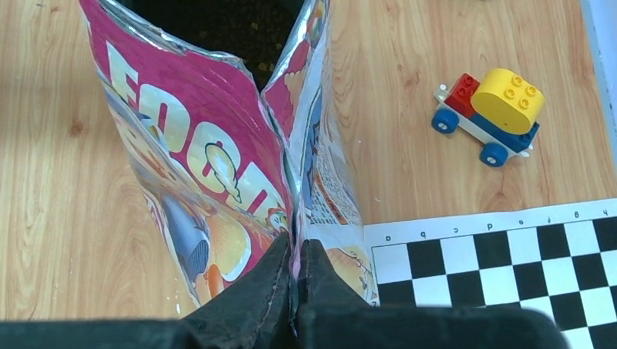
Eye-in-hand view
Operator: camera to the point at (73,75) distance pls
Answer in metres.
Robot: From where the picture was taken, the point at (73,75) is about 0.431m away.
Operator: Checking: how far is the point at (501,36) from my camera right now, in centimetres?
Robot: In camera coordinates, the point at (501,36) has a depth of 51.9cm.
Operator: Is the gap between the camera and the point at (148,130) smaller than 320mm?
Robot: yes
